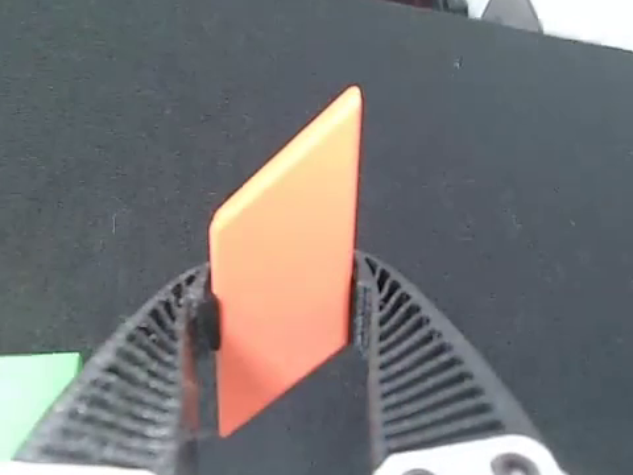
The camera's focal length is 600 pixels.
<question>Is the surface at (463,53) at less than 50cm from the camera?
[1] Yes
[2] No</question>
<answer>1</answer>
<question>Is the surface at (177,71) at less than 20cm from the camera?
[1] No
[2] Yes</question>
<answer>1</answer>
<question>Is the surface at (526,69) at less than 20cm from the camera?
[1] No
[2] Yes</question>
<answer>1</answer>
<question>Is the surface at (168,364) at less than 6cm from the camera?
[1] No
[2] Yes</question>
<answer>1</answer>
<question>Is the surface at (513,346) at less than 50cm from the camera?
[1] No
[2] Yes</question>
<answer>2</answer>
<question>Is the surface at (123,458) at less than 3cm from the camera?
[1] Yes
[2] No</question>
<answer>2</answer>
